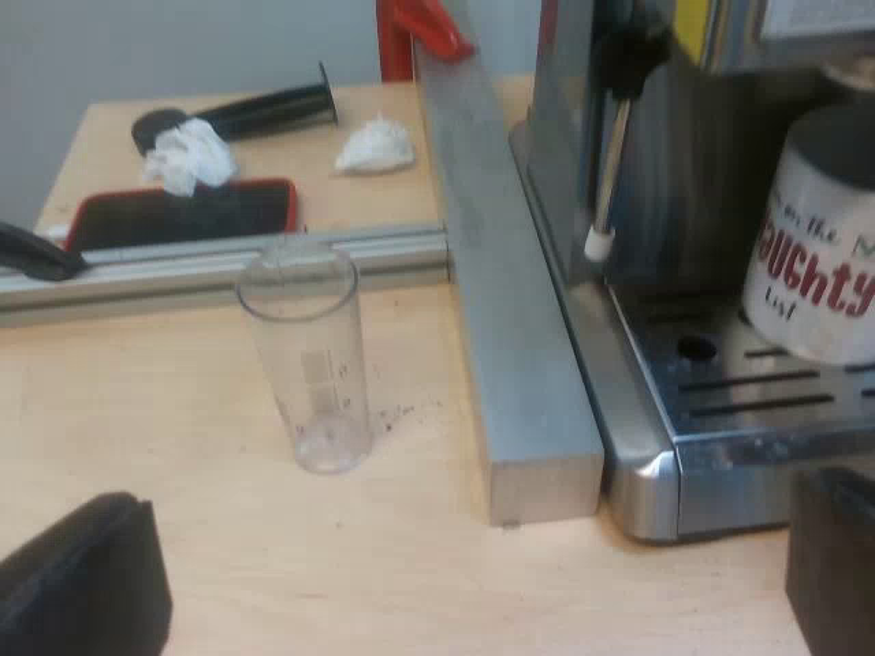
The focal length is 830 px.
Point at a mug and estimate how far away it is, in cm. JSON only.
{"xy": [820, 260], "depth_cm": 35.4}
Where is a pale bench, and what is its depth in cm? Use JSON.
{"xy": [383, 561], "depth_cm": 38.3}
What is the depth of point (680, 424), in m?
0.36
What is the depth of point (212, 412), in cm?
45.1
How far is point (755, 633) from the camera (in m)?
0.35
